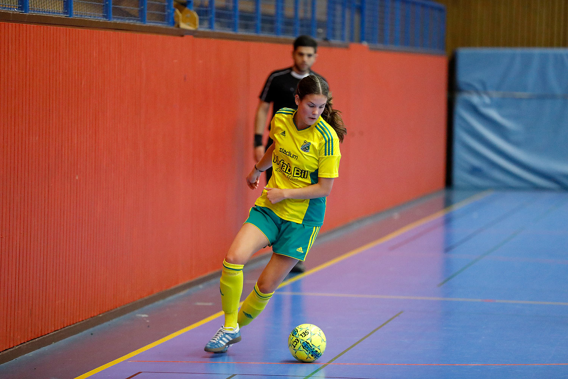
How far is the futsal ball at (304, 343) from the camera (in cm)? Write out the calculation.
Edges: (306, 323), (306, 362)
True size ≈ 24.9 cm
Size in the image = 362 - 323 = 39 px
Focal length ≈ 1450 px
Distance = focal length * true size / size in the image = 1450 * 24.9 / 39 = 925.8 cm
